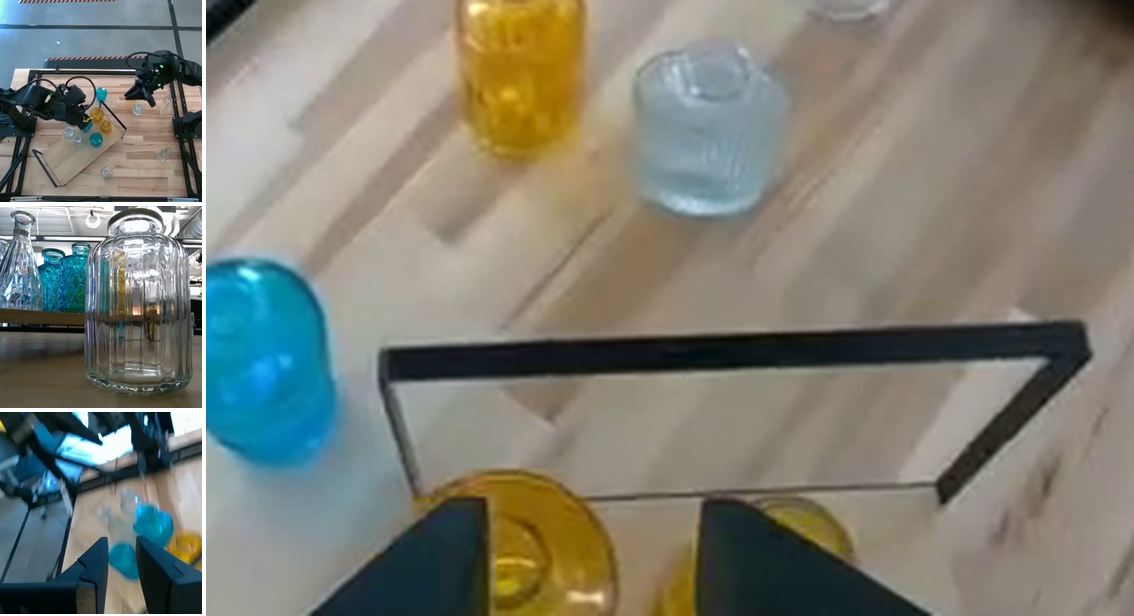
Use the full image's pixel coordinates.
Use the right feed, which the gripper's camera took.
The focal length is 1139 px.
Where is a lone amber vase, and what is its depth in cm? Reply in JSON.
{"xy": [515, 47], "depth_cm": 50.2}
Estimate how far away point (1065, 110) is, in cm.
56.6
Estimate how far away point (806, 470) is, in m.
0.491
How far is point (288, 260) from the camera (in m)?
0.544
